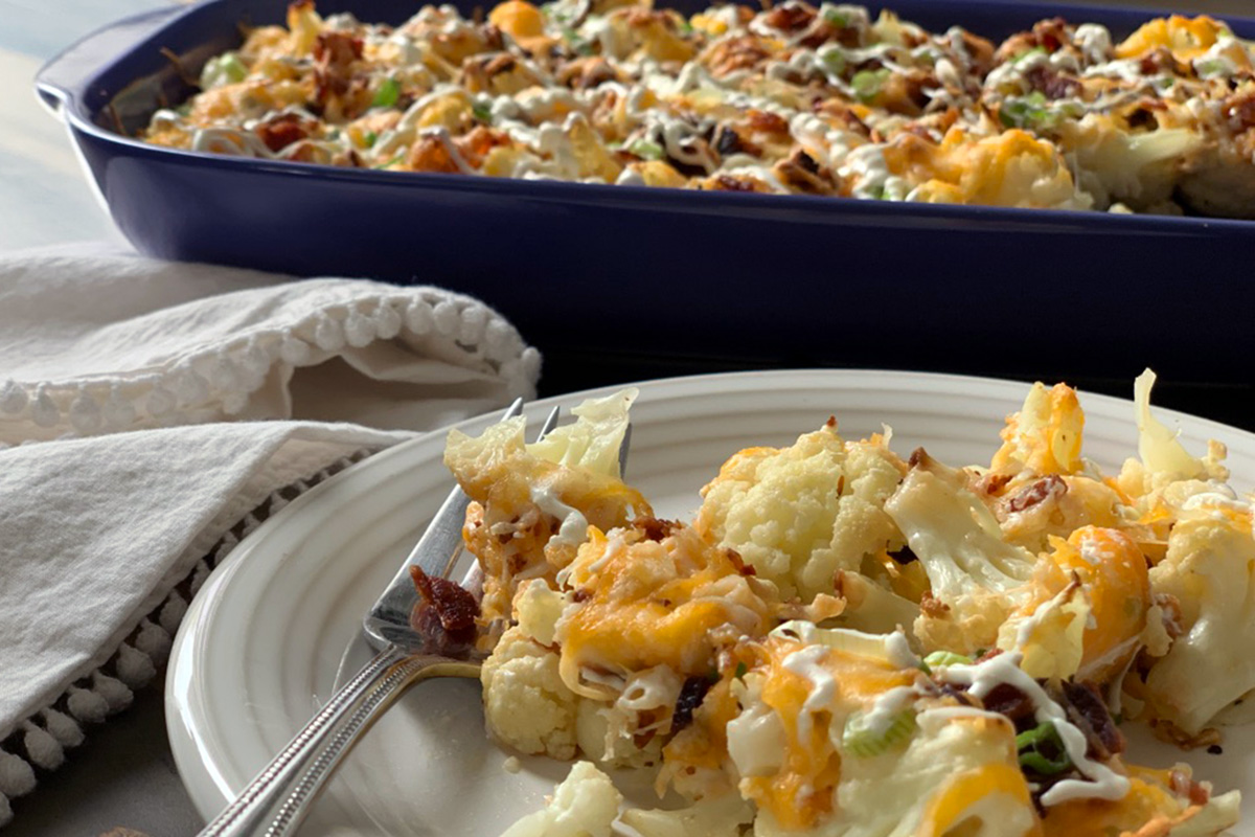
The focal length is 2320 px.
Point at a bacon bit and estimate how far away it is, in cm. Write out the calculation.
Location: (445, 606)
Opposite edges: (409, 572), (475, 634)
Size in pixels = sqrt((475 - 409)^2 + (634 - 572)^2) = 91 px
True size ≈ 1.6 cm
Depth = focal length * true size / size in pixels = 2320 * 1.6 / 91 = 40.8 cm
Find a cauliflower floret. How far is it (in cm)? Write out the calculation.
Location: (540, 493)
Opposite edges: (479, 561), (633, 390)
Size in pixels = sqrt((633 - 479)^2 + (561 - 390)^2) = 230 px
True size ≈ 4.1 cm
Depth = focal length * true size / size in pixels = 2320 * 4.1 / 230 = 41.4 cm
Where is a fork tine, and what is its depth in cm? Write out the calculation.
Location: (447, 527)
Opposite edges: (423, 571), (517, 398)
Size in pixels = sqrt((517 - 423)^2 + (571 - 398)^2) = 197 px
True size ≈ 3.7 cm
Depth = focal length * true size / size in pixels = 2320 * 3.7 / 197 = 43.6 cm
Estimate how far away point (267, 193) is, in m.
0.56
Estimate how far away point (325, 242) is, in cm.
56.4
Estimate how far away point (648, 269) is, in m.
0.54
